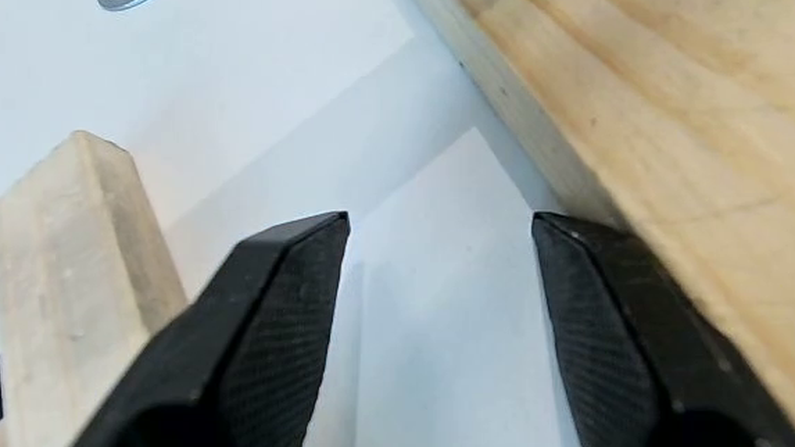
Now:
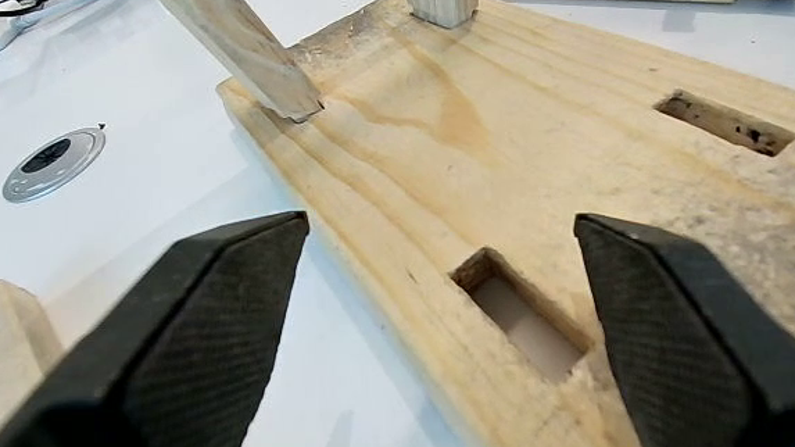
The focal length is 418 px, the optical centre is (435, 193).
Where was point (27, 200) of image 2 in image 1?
[122, 8]
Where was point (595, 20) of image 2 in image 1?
out of view
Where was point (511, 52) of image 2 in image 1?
out of view
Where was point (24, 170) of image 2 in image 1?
out of view
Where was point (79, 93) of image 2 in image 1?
out of view
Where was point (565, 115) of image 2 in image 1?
out of view
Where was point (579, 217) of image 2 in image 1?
on the gripper
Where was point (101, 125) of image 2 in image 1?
out of view
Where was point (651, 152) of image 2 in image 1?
out of view
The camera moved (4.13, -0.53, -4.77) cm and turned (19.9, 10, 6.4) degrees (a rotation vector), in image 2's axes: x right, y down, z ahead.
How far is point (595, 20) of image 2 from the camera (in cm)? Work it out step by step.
Match in image 1: out of view, so can't triangulate
Depth by eye ≈ 22.7 cm
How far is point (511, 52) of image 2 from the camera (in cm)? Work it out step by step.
Match in image 1: out of view, so can't triangulate
Depth by eye ≈ 18.0 cm
